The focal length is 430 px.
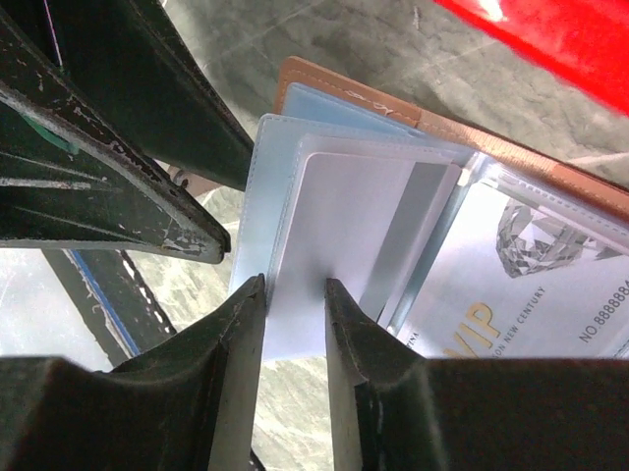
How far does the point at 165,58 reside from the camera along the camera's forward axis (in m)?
0.13

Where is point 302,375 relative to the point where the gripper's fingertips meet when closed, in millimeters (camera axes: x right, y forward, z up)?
(1, 81, -58)

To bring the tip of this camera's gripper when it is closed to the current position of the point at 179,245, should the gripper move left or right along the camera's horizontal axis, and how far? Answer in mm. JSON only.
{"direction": "left", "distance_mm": 33}

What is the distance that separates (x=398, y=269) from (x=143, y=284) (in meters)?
0.21

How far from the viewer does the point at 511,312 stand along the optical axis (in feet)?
0.47

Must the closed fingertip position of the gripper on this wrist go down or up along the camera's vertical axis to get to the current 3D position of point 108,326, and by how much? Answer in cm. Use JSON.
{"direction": "down", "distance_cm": 5.6}

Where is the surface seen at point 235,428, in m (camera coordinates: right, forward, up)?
(-0.016, 0.086, -0.039)

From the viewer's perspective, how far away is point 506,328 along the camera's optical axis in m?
0.15

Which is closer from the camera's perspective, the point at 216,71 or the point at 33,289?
the point at 216,71

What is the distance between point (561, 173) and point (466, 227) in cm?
3.2

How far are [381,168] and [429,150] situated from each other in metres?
0.02

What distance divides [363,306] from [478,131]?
0.07 meters

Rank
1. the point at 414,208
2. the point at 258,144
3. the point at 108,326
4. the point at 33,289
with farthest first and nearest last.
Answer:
1. the point at 33,289
2. the point at 108,326
3. the point at 414,208
4. the point at 258,144

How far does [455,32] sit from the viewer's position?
0.13 m

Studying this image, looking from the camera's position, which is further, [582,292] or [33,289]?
[33,289]

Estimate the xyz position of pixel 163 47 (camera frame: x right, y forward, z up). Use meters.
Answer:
(-0.046, 0.129, 0.058)

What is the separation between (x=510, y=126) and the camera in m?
0.13

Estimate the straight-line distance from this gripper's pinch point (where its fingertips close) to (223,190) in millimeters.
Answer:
88

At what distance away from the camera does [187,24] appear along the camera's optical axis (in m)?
0.19

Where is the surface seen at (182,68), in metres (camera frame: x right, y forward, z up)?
(-0.042, 0.133, 0.053)

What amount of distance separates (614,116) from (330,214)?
8.2 cm

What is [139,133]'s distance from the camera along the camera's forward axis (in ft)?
0.50

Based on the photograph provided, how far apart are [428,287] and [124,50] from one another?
130 mm

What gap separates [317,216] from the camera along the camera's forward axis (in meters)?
0.13

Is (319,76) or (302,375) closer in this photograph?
(319,76)

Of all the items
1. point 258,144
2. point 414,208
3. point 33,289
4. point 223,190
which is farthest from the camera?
point 33,289

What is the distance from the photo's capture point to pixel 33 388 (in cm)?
3.1
